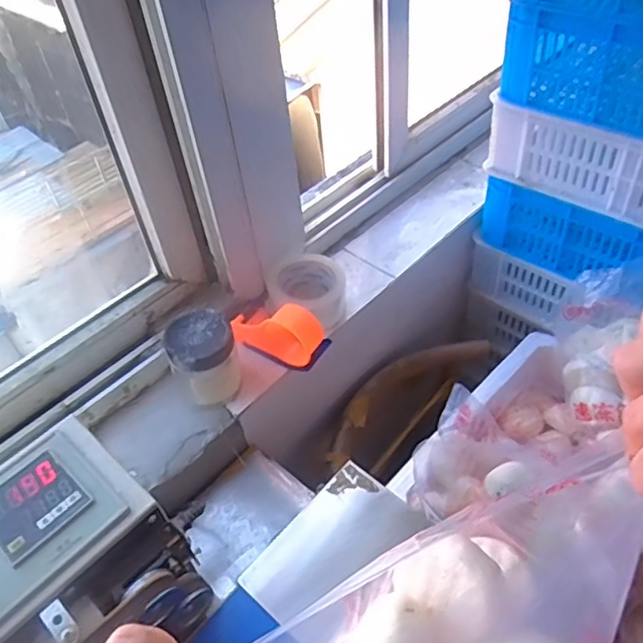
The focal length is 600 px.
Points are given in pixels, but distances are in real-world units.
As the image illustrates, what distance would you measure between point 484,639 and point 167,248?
62.7 centimetres

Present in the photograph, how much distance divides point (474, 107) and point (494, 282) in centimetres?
32.9

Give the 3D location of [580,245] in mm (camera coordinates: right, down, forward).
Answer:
(397, -116, 913)

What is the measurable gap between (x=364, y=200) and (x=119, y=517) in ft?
2.329

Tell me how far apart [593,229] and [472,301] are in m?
0.296

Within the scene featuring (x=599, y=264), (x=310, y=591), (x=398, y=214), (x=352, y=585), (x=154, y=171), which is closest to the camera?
(x=352, y=585)

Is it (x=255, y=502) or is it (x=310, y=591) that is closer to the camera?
(x=310, y=591)

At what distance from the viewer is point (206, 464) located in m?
0.749

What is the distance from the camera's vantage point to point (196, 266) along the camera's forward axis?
0.856m

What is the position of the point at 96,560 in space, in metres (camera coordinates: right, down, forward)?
(-0.172, 0.182, 0.455)

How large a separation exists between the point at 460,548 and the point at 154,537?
0.250m

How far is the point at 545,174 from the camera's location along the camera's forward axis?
0.880m

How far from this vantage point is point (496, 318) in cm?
111.8

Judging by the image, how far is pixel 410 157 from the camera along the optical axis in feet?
3.520

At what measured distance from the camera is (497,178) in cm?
93.9

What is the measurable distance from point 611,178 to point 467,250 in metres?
0.291

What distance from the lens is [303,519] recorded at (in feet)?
1.882

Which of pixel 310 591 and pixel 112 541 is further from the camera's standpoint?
pixel 310 591

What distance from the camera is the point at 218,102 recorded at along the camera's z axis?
0.679 meters

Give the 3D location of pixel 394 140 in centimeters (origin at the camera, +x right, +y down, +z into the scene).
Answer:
(12.6, -31.0, 102.1)

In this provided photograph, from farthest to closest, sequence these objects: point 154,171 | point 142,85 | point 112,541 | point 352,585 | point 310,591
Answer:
1. point 154,171
2. point 142,85
3. point 310,591
4. point 112,541
5. point 352,585

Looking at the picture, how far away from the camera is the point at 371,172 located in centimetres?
107.2

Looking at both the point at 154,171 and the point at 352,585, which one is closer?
the point at 352,585
